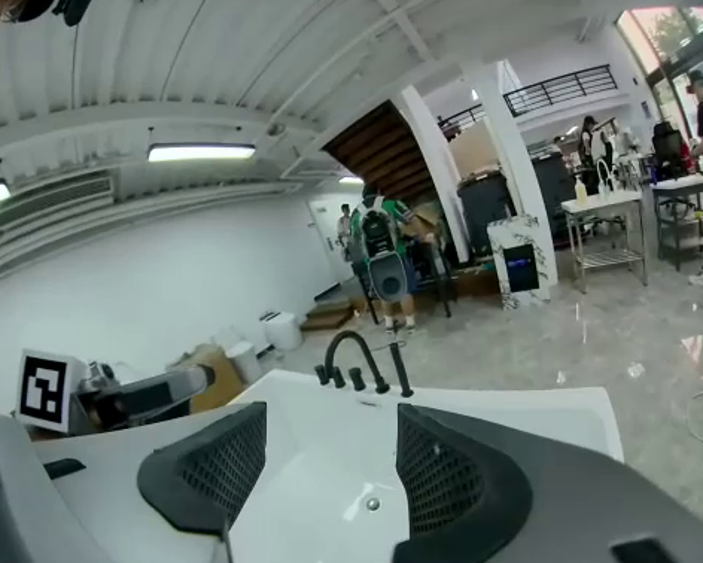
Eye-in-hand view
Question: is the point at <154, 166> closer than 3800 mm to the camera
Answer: Yes

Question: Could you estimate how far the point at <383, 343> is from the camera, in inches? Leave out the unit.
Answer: 93.7

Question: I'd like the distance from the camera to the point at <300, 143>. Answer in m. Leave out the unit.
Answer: 3.184

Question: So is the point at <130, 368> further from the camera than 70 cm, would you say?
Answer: Yes

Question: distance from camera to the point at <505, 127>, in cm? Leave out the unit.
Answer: 184.0

